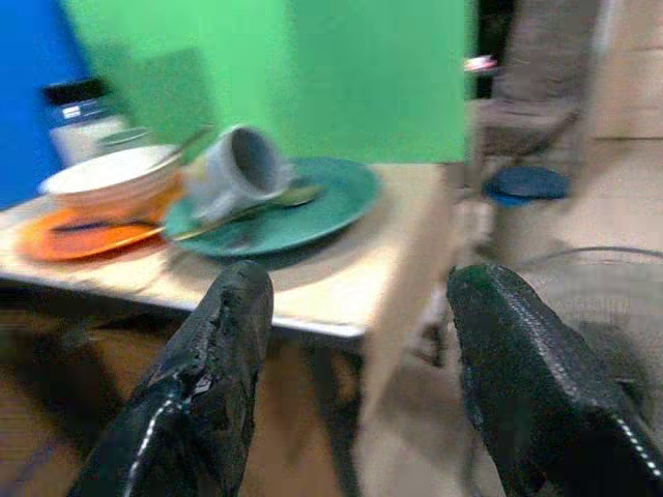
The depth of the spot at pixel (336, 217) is 41.7 cm.
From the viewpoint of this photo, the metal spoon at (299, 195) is 47.6 cm away.
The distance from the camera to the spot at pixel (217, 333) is 7.0 cm.
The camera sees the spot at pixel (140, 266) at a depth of 40.4 cm.
